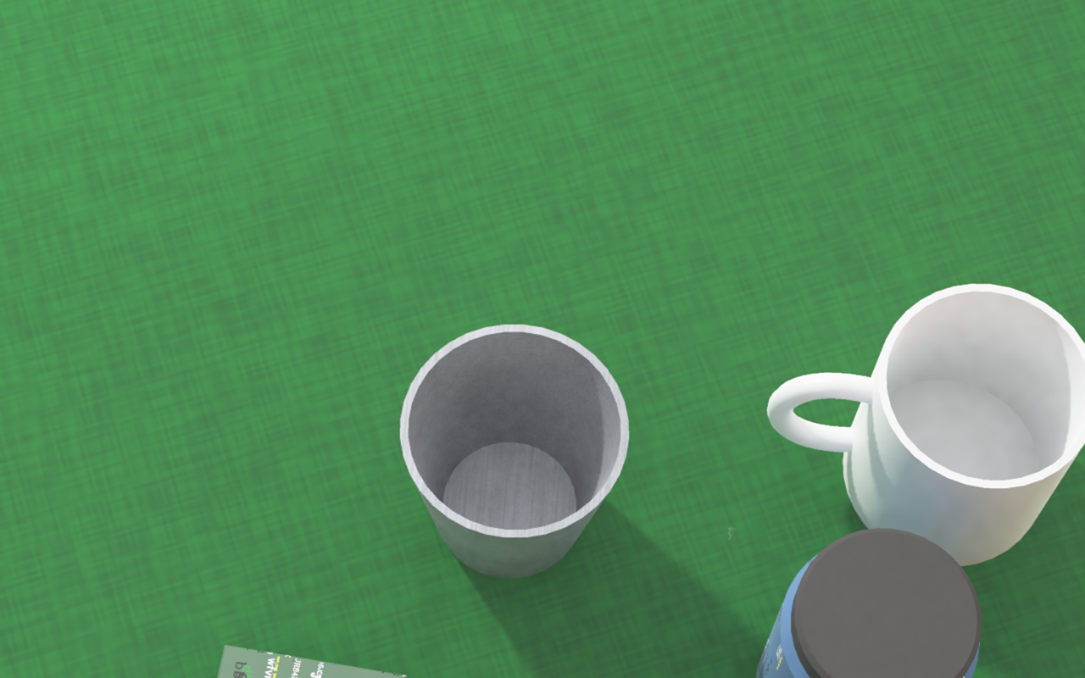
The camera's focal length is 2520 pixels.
the mug at pixel (963, 411) distance to camera: 1038 mm
measured depth of the cup at pixel (513, 445): 1025 mm
depth to point (863, 8): 1118 mm
point (532, 441) z distance from camera: 1023 mm
distance between the mug at pixel (963, 411) and the cup at pixel (513, 445): 186 mm
